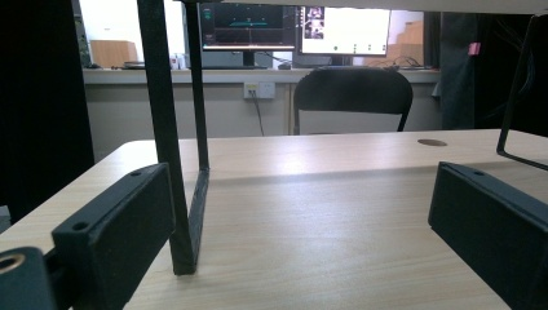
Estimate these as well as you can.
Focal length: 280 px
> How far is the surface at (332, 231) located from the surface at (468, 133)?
499mm
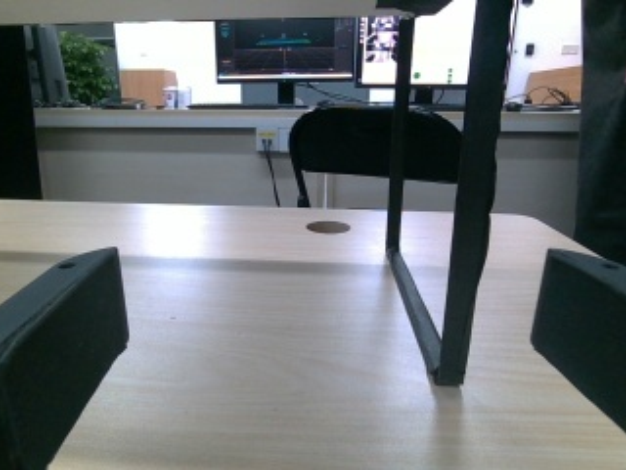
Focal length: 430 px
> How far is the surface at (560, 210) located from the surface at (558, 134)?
269mm
